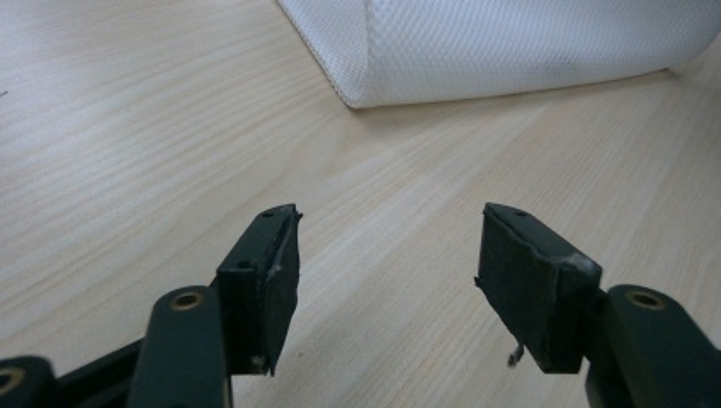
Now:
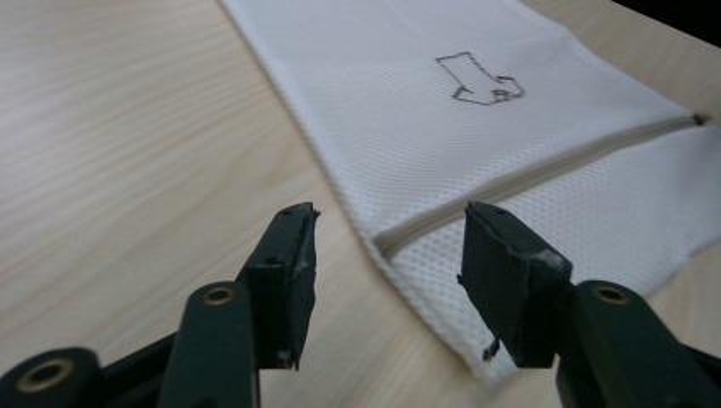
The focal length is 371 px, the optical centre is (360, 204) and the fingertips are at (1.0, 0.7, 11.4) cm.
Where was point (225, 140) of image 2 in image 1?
[286, 130]
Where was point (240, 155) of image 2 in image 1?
[301, 144]
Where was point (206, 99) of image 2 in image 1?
[267, 91]
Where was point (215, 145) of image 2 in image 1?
[277, 134]
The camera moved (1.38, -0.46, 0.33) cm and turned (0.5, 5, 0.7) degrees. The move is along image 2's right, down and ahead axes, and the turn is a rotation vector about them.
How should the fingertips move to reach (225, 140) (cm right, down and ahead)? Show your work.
Match in image 1: (286, 130)
Lens distortion: small
With the camera's turn undone = (286, 130) rotated by (-0.5, -5, -0.7) degrees = (251, 133)
Shift in x = 251 − 225 = 26 px
Pixels from centre = 251 − 360 = -109 px
Depth = (focal length × move right − pixels from centre × move ahead) / shift = (371 × 1.38 − (-109) × 0.33) / 26 = (511.98 − (-35.97)) / 26 = 547.95 / 26 = 21.1 cm
Right of the camera = (x − centre x) × depth / focal length = (225 − 360) × 21.1 / 371 = -7.7 cm
Down from the camera = (y − centre y) × depth / focal length = (140 − 204) × 21.1 / 371 = -3.6 cm
From the fingertips = (right, down, depth) − fingertips = (-7.7, -3.6, 21.1) − (1.0, 0.7, 11.4) = (-8.7, -4.3, 9.7) cm
If I closed now, would that point be between the fingertips? no
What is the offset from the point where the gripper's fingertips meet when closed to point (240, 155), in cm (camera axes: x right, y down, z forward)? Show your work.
Match in image 1: (301, 144)
Lens distortion: small
With the camera's turn undone = (301, 144) rotated by (-0.5, -5, -0.7) degrees = (267, 147)
Shift in x = 267 − 240 = 27 px
Pixels from centre = 267 − 360 = -93 px
Depth = (focal length × move right − pixels from centre × move ahead) / shift = (371 × 1.38 − (-93) × 0.33) / 27 = (511.98 − (-30.69)) / 27 = 542.67 / 27 = 20.1 cm
Right of the camera = (x − centre x) × depth / focal length = (240 − 360) × 20.1 / 371 = -6.5 cm
Down from the camera = (y − centre y) × depth / focal length = (155 − 204) × 20.1 / 371 = -2.7 cm
From the fingertips = (right, down, depth) − fingertips = (-6.5, -2.7, 20.1) − (1.0, 0.7, 11.4) = (-7.5, -3.4, 8.7) cm
If I closed now, would that point be between the fingertips? no
